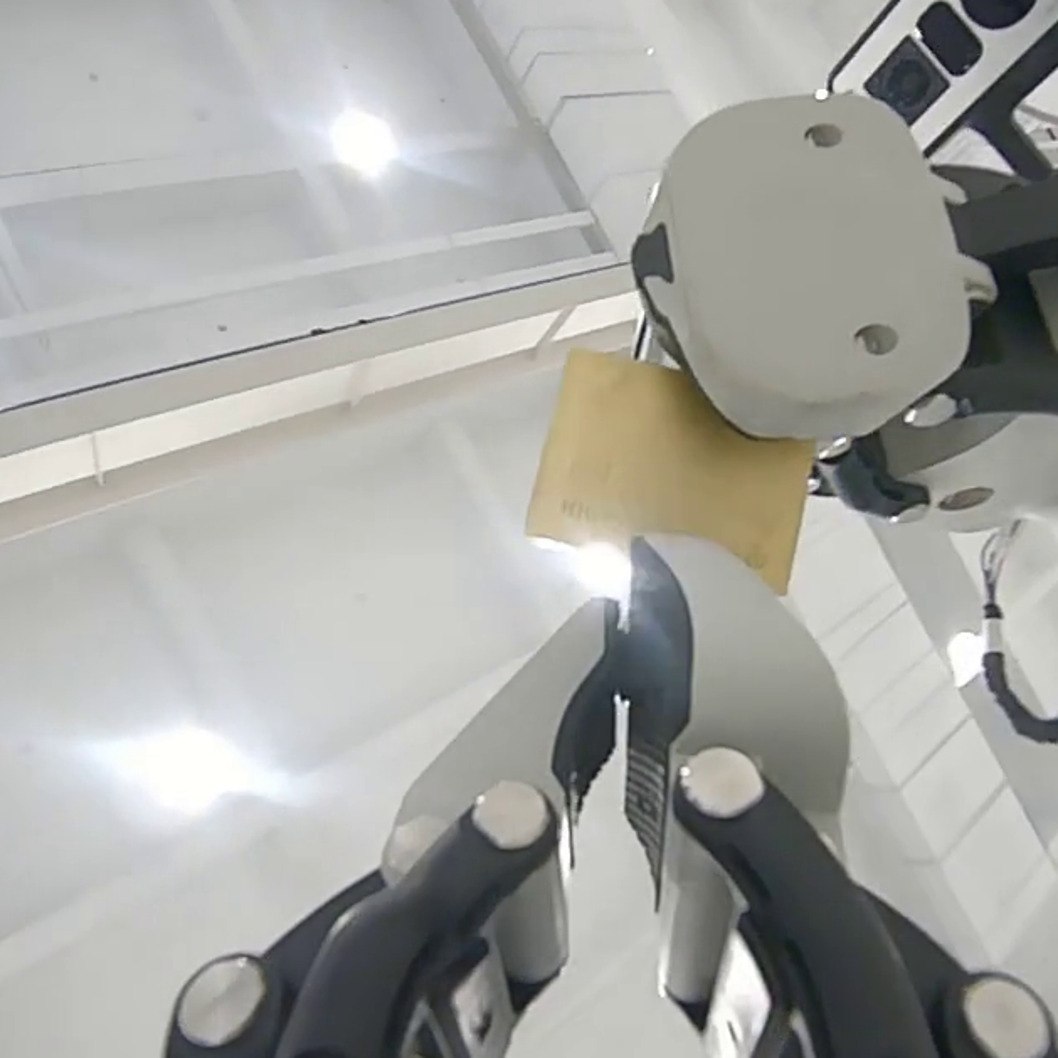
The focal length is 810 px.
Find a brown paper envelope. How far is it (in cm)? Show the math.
Position in the image: (650, 478)
Opposite edges: (546, 440), (805, 497)
Size in the image = √((805 − 546)² + (497 − 440)²) = 265 px
Physical size ≈ 4.0 cm
Depth = focal length × physical size ÷ size in the image = 810 × 4.0 ÷ 265 = 12.2 cm
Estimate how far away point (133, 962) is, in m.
2.406
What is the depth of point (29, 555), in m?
2.628
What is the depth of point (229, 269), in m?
3.173
